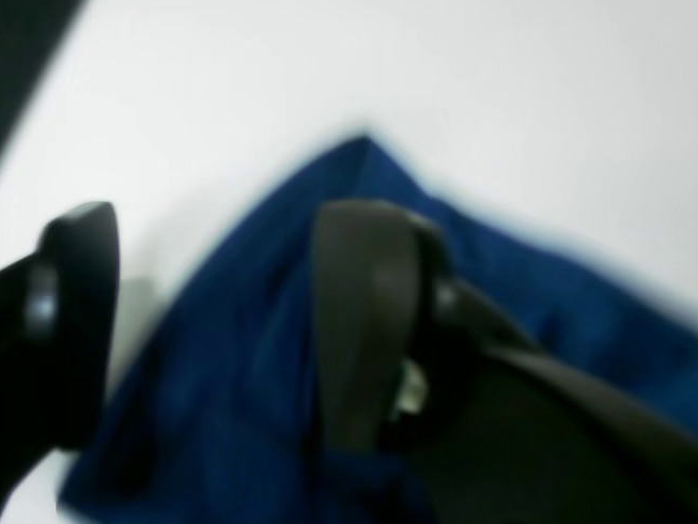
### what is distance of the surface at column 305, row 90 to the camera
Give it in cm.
19.6 centimeters from the camera.

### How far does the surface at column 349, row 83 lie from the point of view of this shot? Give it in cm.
That's 20.1 centimeters.

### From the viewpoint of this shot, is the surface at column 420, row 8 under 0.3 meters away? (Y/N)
Y

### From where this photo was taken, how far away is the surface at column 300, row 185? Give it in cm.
18.8 centimeters, roughly.

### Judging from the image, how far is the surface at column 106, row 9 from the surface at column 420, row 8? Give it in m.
Estimated: 0.108 meters.

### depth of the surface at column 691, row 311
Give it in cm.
It's roughly 22.6 centimeters from the lens.

